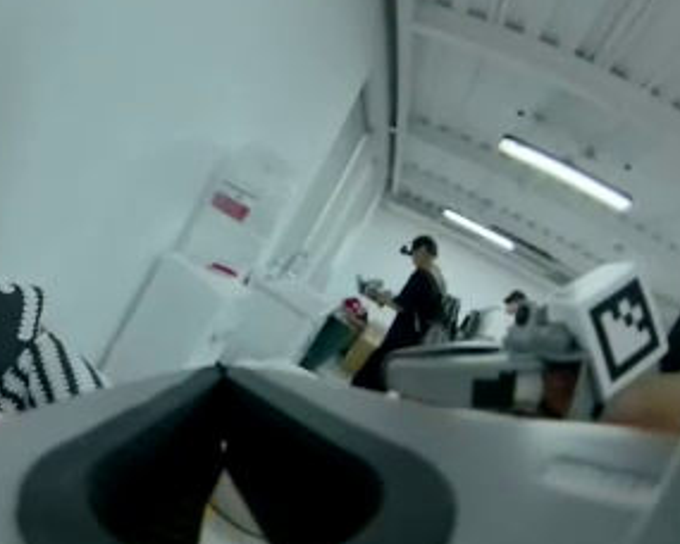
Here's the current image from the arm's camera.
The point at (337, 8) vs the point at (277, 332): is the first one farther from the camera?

nope

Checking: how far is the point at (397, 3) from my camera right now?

The camera is 2.06 metres from the point at (397, 3).

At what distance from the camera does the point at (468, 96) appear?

Somewhere near 3.28 metres.

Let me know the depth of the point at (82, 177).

About 0.74 metres from the camera.

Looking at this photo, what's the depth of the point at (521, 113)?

The point at (521, 113) sits about 3.14 metres away.

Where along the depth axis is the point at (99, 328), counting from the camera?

Looks like 1.12 metres.

